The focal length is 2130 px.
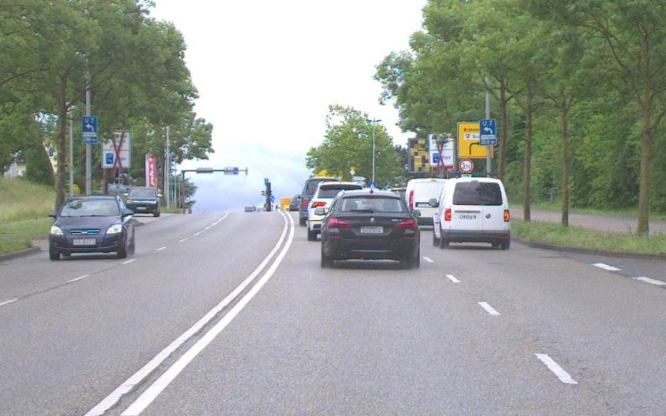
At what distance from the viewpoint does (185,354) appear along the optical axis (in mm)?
19021

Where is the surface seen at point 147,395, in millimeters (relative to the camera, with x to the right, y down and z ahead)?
(-1322, 1331, 15215)

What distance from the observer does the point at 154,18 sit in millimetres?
75637

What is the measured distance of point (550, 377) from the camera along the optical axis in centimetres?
1681

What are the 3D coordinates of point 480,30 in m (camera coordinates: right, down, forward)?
(4.50, -5.39, 64.76)

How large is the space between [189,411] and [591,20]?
33393mm

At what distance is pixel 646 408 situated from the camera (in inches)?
578

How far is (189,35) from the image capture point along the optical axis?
75180 mm

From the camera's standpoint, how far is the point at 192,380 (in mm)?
16335

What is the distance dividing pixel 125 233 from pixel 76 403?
34615 millimetres

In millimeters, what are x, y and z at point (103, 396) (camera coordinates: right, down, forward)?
(-1647, 1343, 15299)

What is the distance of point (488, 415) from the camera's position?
13987mm

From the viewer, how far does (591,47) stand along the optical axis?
4605cm

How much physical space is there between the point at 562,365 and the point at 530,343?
2228 millimetres

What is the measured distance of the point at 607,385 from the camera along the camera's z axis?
16131 mm

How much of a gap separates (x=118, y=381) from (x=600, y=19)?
104 feet
